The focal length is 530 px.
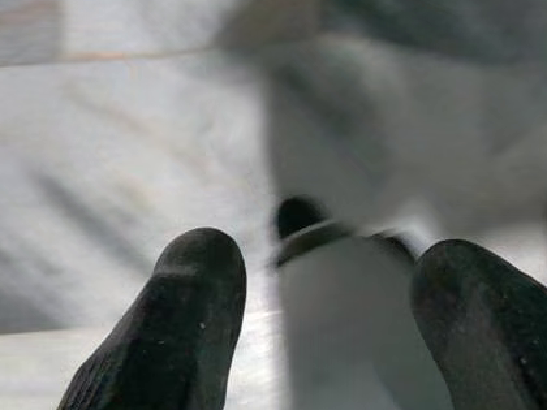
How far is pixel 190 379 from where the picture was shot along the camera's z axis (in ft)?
0.200

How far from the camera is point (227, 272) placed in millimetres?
85

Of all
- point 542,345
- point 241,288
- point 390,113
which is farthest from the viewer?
point 390,113

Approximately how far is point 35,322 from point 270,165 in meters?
0.339

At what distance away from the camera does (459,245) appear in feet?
0.303

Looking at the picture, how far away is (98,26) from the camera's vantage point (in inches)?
23.92

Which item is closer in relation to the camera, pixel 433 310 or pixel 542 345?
pixel 542 345

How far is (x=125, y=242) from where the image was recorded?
627mm

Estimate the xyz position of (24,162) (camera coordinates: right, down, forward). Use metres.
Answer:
(-0.290, -0.050, 0.625)

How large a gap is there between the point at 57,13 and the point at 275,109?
27.0 cm

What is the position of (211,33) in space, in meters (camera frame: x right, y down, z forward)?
(-0.070, -0.195, 0.605)

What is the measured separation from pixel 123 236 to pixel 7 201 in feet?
0.467

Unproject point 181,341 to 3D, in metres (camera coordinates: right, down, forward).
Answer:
(-0.011, 0.017, 0.065)

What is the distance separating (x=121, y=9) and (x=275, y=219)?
0.968 feet

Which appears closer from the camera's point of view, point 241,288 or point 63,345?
point 241,288

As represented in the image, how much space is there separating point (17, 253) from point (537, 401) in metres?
0.666

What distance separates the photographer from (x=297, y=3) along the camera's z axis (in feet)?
1.950

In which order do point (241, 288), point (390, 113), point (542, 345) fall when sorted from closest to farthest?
point (542, 345)
point (241, 288)
point (390, 113)

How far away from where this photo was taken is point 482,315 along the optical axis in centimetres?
7.4

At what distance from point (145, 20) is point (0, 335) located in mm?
412

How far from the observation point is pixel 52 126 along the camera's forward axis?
2.033ft

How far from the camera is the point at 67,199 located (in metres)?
0.629

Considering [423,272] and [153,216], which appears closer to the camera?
[423,272]
